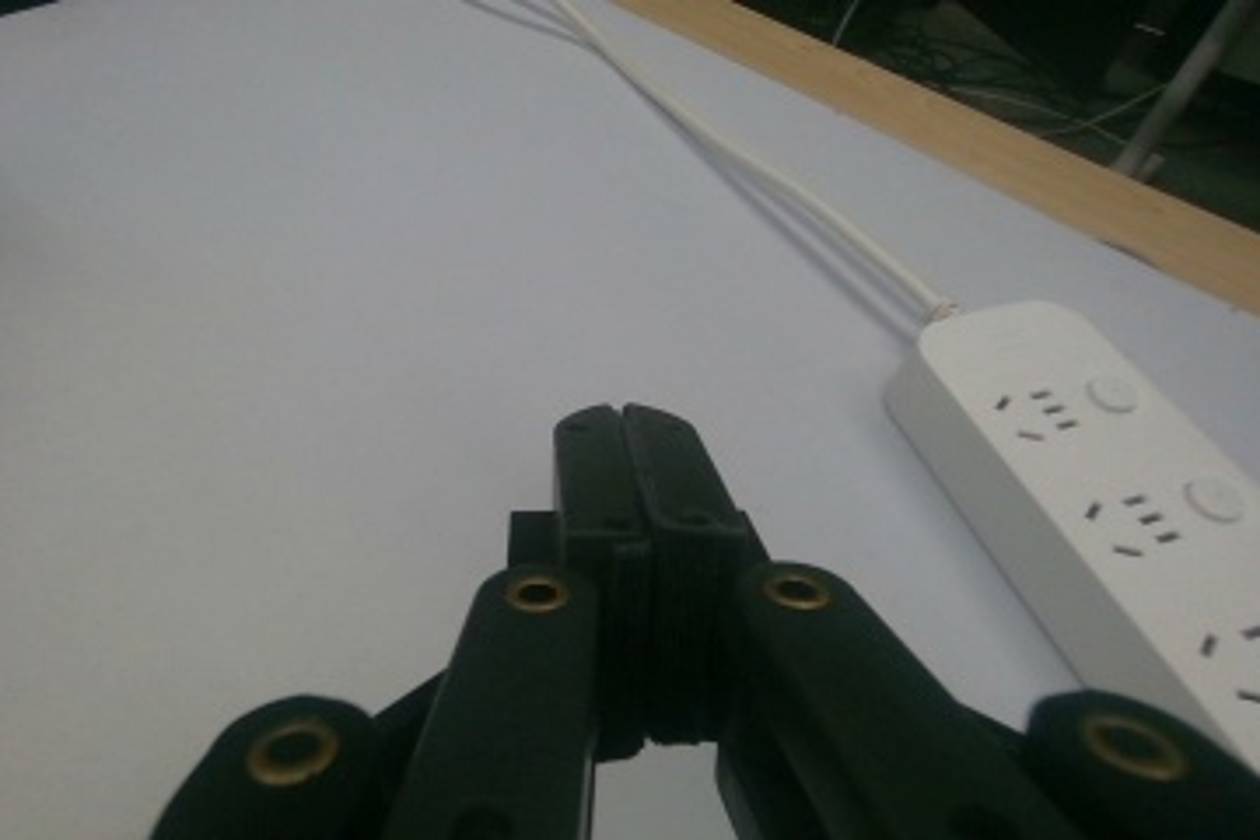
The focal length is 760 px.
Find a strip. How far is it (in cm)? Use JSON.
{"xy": [1125, 509], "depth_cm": 21.6}
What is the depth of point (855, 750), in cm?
5.3
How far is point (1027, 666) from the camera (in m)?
0.221
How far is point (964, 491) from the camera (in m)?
0.245
